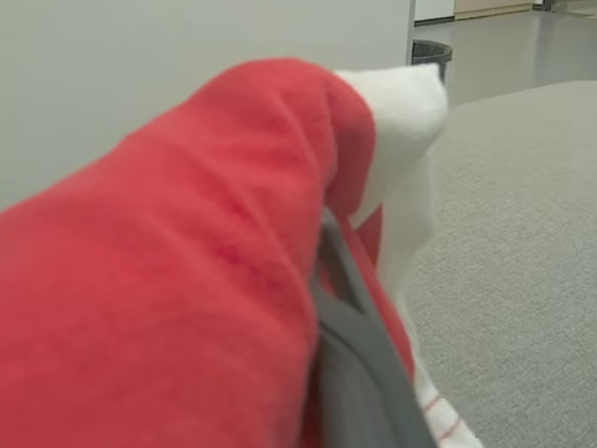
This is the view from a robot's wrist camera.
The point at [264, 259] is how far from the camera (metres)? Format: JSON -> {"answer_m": 0.077}
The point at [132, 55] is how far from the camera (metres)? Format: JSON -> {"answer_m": 0.965}
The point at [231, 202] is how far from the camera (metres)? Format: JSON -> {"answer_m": 0.080}
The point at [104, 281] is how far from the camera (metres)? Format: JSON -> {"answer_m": 0.069}
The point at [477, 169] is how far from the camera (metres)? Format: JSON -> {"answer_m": 0.637}
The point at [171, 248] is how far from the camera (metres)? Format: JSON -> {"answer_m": 0.073}
